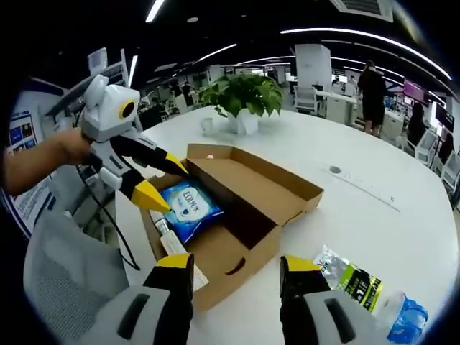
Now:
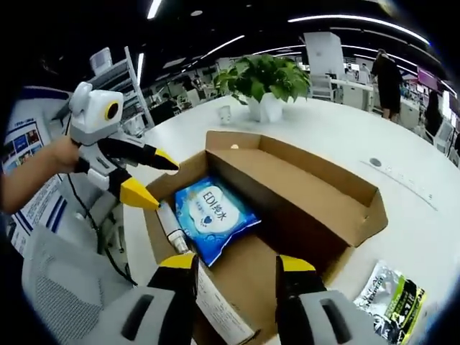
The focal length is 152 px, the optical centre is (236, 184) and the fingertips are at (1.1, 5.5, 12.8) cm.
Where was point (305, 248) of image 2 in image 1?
[253, 232]
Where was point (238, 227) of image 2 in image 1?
[206, 216]
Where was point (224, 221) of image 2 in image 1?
[197, 212]
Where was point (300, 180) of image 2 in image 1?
[259, 184]
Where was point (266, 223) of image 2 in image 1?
[227, 214]
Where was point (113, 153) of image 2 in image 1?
[125, 152]
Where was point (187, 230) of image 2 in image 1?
[169, 219]
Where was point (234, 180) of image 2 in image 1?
[207, 184]
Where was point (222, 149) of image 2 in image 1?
[200, 158]
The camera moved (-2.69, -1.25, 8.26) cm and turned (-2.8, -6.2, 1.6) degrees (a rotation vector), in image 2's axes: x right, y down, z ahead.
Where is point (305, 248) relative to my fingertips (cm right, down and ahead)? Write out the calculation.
Match in image 1: (253, 232)
Lens distortion: too large to triangulate
Depth by eye ~ 15.8 cm
Right of the camera ~ 8.2 cm
Down from the camera ~ 7.6 cm
From the fingertips = (right, down, depth) - fingertips = (8.2, 7.6, 15.8) - (1.1, 5.5, 12.8) = (7.1, 2.1, 3.0) cm
If I closed now, would that point be between the fingertips? no
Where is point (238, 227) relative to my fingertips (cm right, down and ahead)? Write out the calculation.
Match in image 1: (206, 216)
Lens distortion: small
With the camera's turn undone = (206, 216) rotated by (2.8, 6.2, -1.6) degrees = (224, 208)
Shift in y = 208 - 227 = -19 px
Pixels from centre = 208 - 184 = 24 px
Depth = (focal length * move down - pixels from centre * move ahead) / shift = (152 * (-1.25) - 24 * 8.26) / (-19) = (-190 - 198.24) / (-19) = -388.24 / (-19) = 20.4 cm
Right of the camera = (x - centre x) * depth / focal length = (238 - 236) * 20.4 / 152 = 0.3 cm
Down from the camera = (y - centre y) * depth / focal length = (227 - 184) * 20.4 / 152 = 5.8 cm
From the fingertips = (right, down, depth) - fingertips = (0.3, 5.8, 20.4) - (1.1, 5.5, 12.8) = (-0.8, 0.3, 7.6) cm
If I closed now, would that point be between the fingertips? no
